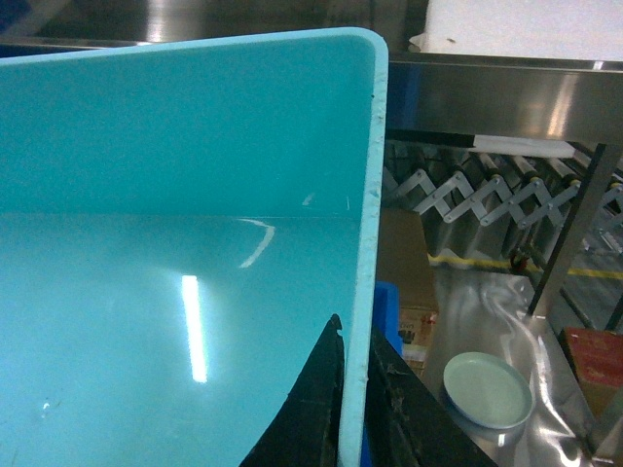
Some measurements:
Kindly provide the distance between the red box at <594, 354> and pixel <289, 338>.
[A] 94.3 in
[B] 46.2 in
B
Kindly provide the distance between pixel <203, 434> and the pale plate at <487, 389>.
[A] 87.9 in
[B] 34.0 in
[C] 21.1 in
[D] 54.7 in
B
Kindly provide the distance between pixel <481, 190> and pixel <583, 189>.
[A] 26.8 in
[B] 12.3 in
B
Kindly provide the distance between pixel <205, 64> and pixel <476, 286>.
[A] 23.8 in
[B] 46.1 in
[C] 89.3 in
B
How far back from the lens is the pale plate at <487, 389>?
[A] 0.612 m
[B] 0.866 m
B
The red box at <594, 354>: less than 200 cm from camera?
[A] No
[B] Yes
B
